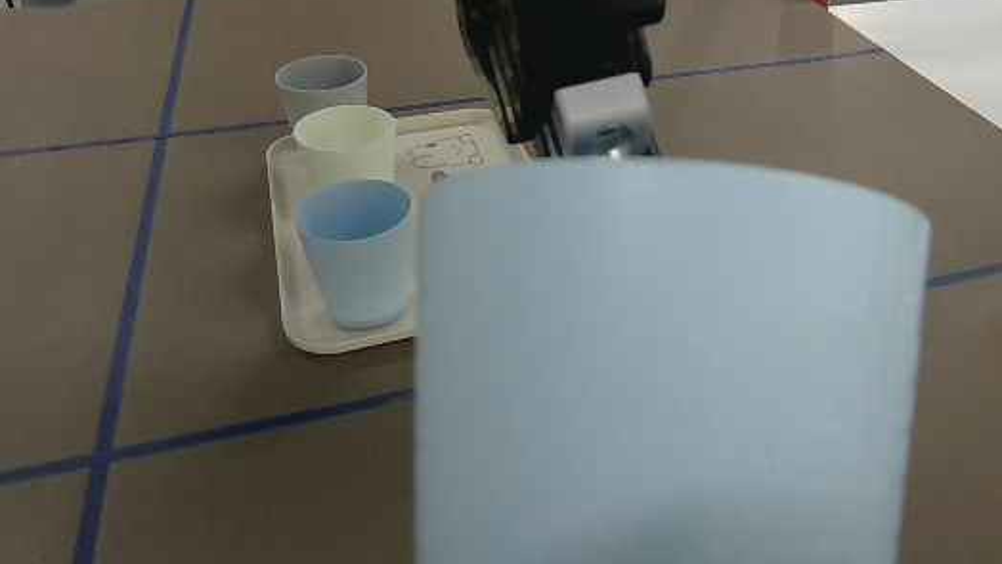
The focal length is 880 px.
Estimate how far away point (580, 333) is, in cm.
11.4
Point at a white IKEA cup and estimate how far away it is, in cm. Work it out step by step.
Position in the image: (347, 140)
Opposite edges: (299, 152), (394, 139)
Size in the image = √((394 − 299)² + (152 − 139)²) = 96 px
Real size ≈ 7.0 cm
Distance from the camera = focal length × real size / size in the image = 880 × 7.0 / 96 = 64.2 cm
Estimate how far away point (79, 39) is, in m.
1.025
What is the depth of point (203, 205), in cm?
74.0
